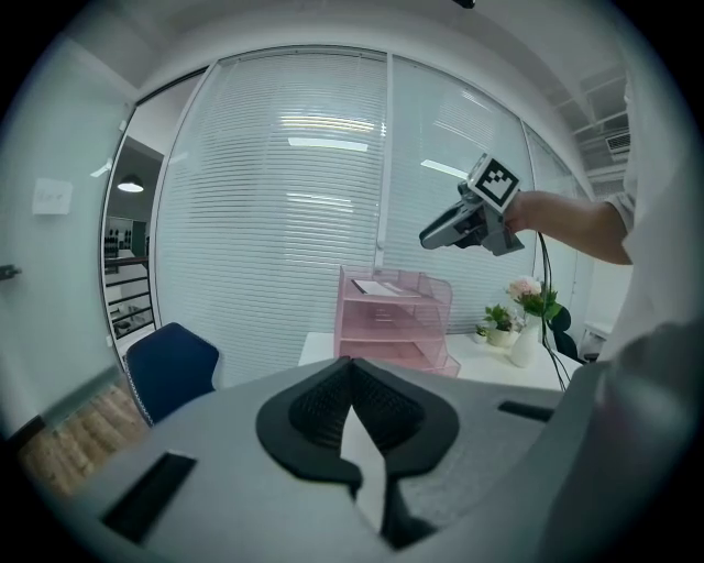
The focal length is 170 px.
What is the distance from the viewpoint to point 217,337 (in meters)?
0.61

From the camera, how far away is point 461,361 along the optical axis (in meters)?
0.51

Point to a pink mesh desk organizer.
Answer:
[396,329]

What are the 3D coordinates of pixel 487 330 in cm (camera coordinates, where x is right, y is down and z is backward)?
(63.0, 23.5, -62.6)

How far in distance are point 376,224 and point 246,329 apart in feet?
2.28

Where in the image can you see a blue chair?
(171, 368)

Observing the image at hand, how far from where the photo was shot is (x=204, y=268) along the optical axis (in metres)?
0.58

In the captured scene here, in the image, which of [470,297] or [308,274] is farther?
[470,297]

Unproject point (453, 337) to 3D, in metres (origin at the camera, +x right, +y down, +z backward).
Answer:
(0.481, 0.271, -0.691)

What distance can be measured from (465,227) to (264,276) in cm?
65.7

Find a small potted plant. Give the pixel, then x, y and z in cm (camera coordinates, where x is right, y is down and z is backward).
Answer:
[499, 322], at (66.6, 19.3, -58.9)

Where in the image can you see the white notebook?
[380,288]

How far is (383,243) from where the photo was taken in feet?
2.07

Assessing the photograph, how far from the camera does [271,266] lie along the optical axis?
61.3cm

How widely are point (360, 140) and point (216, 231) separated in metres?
0.73

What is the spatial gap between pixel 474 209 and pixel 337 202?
0.51m

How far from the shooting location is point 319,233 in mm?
619

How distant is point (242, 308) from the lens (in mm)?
617

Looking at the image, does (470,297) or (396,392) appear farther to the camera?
(470,297)

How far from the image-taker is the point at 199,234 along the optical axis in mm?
560

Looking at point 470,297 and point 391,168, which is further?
point 470,297
